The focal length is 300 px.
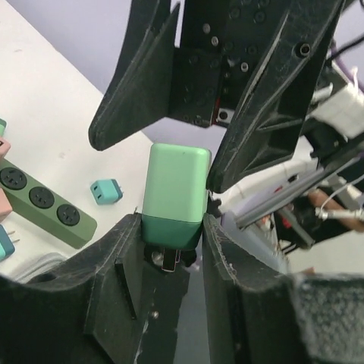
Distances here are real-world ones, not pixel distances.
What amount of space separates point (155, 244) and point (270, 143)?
0.311 ft

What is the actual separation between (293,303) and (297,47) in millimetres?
140

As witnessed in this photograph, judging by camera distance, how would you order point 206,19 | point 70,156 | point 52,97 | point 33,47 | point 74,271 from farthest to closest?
point 33,47, point 52,97, point 70,156, point 206,19, point 74,271

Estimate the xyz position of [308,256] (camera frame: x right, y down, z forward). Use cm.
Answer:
(127.5, 75.4, 296.0)

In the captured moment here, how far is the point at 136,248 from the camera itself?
0.109m

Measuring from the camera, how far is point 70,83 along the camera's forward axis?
0.680m

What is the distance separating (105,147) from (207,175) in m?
0.061

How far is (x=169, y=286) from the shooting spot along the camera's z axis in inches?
21.68

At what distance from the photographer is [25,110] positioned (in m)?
0.532

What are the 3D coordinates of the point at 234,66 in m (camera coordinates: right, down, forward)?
(0.034, -0.073, 0.189)

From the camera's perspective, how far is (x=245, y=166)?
0.501 ft

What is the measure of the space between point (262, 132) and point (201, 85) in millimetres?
69

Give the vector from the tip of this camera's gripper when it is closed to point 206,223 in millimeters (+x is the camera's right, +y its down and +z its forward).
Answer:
(13, -1, -27)

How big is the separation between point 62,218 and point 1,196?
8.6cm

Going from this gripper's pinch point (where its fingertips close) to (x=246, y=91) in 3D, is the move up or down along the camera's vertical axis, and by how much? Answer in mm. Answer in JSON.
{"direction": "up", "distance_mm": 60}

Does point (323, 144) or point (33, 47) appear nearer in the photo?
point (323, 144)

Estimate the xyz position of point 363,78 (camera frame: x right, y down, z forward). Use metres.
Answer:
(0.471, -0.268, 0.758)

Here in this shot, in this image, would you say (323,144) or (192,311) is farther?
(192,311)

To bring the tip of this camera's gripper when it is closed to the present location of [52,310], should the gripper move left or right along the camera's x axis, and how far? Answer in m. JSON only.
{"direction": "left", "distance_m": 0.019}

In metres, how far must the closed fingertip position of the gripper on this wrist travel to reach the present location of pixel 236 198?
0.390

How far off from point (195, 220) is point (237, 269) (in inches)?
1.97

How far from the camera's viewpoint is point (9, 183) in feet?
1.298

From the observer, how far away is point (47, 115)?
0.567 metres

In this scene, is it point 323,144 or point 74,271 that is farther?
point 323,144

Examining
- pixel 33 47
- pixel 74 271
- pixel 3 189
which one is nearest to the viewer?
pixel 74 271

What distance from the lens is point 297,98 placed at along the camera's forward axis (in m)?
0.165

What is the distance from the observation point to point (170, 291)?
545mm
